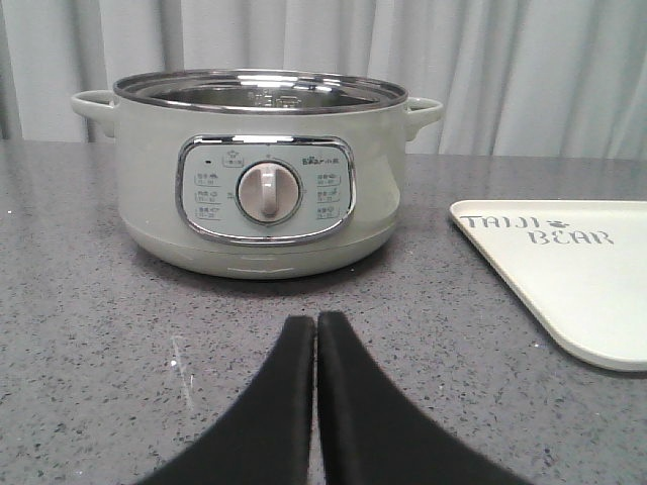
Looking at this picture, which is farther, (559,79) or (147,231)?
(559,79)

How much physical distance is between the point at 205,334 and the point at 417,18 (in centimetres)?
59.0

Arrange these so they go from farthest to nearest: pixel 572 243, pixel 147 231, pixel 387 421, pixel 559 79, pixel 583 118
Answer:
pixel 583 118 → pixel 559 79 → pixel 572 243 → pixel 147 231 → pixel 387 421

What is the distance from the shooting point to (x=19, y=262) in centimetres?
40.8

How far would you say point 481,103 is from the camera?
77.1cm

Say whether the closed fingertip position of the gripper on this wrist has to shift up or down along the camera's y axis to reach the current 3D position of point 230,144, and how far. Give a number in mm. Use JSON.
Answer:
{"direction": "up", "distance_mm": 79}

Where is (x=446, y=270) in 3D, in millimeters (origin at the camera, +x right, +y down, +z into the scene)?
(113, 40, 418)

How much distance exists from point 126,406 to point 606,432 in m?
0.247

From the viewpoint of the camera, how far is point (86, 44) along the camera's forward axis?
74.3cm

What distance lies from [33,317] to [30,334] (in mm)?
20

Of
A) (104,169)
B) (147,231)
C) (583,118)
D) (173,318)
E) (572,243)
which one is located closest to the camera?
(173,318)

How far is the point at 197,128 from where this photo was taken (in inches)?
12.63

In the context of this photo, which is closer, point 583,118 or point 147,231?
point 147,231

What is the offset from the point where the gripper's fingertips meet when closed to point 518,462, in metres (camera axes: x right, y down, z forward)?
(0.098, 0.084, 0.119)

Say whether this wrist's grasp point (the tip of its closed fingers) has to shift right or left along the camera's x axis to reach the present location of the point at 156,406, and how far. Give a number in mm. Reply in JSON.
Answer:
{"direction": "left", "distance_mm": 81}

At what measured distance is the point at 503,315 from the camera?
0.356 meters

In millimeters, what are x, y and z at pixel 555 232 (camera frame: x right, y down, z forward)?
(235, 10, 485)

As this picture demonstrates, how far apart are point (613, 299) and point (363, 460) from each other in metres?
0.376

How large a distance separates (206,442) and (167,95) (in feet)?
1.425

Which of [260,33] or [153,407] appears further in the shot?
[260,33]

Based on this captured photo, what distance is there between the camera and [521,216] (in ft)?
1.719

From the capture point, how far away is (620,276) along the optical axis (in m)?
0.406

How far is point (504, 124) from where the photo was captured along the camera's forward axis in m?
0.773

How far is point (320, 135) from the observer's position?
0.328 m

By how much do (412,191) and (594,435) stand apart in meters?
0.383

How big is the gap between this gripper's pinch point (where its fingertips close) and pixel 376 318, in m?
0.234

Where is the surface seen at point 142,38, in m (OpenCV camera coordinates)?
(-0.241, -0.262, 0.722)
